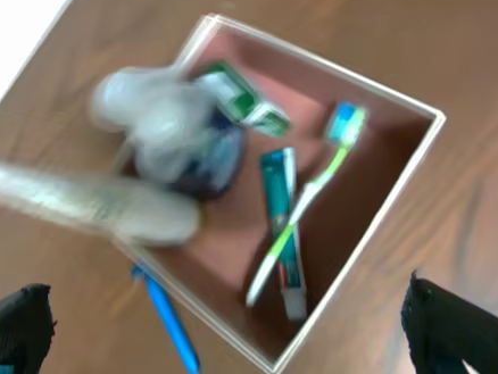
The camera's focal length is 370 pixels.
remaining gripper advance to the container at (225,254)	20 cm
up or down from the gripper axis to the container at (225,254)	down
